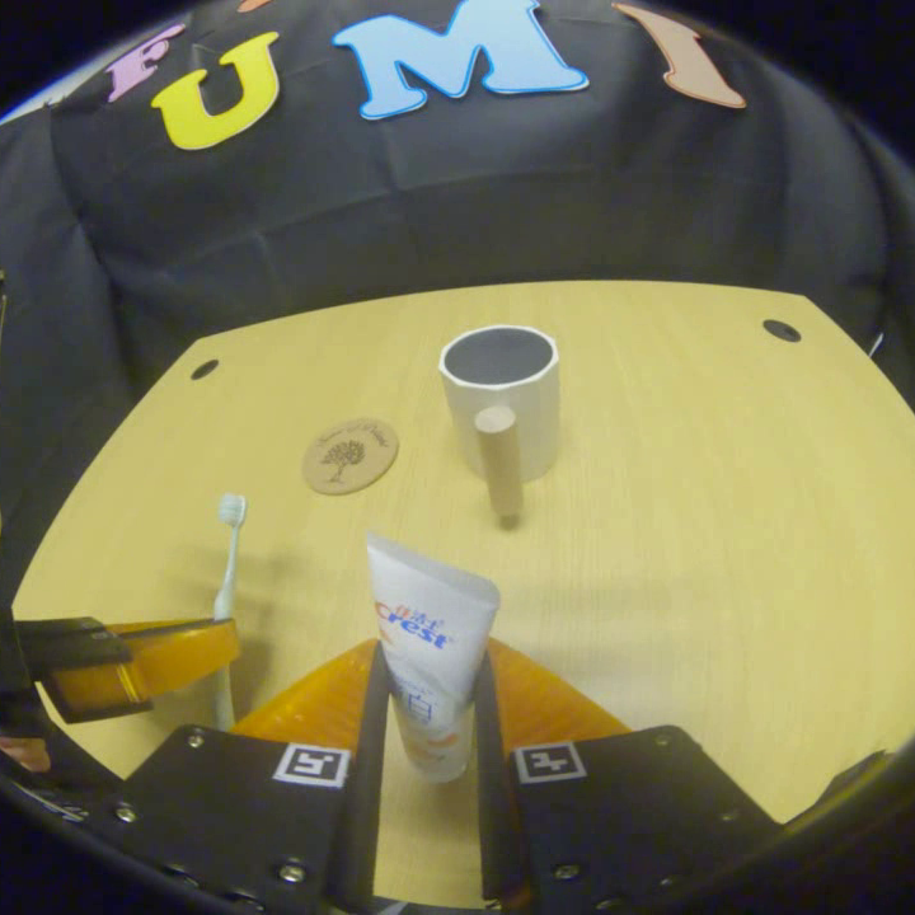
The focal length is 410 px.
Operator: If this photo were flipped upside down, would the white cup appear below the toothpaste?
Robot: yes
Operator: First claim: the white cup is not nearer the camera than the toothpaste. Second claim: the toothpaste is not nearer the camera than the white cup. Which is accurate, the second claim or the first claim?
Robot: the first claim
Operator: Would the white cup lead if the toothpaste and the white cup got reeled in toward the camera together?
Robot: no
